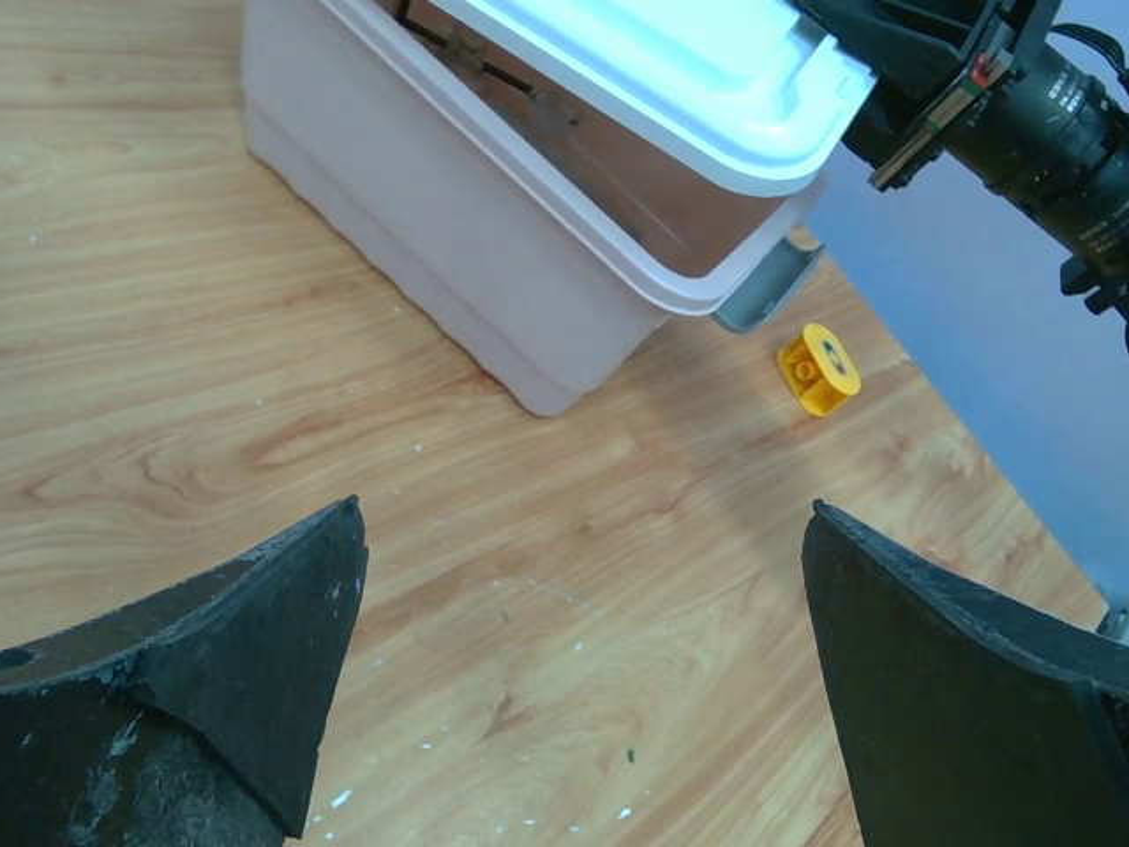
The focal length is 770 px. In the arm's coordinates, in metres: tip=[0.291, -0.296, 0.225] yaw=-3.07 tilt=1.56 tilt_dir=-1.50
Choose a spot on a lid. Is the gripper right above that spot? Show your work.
Lid: at (717, 74)
Where the gripper would land: (341, 770)
Offset right in the picture ≈ 0.047 m
Offset up in the picture ≈ 0.202 m
Picture right, in the arm's axes = (cos(yaw), sin(yaw)) = (cos(-3.07), sin(-3.07)) = (-0.997, -0.072)
Picture up, in the arm's axes = (-sin(yaw), cos(yaw)) = (0.072, -0.997)
Move = offset right · picture right + offset up · picture up = 0.047 · (-0.997, -0.072) + 0.202 · (0.072, -0.997) = (-0.032, -0.205) m
Goal = tip + move = (0.291, -0.296) + (-0.032, -0.205) = (0.259, -0.501) m
Distance to move = √((-0.032)² + (-0.205)²) = 0.207 m
Lined up (within 0.02 m)? 0.207 ≥ 0.02, so no
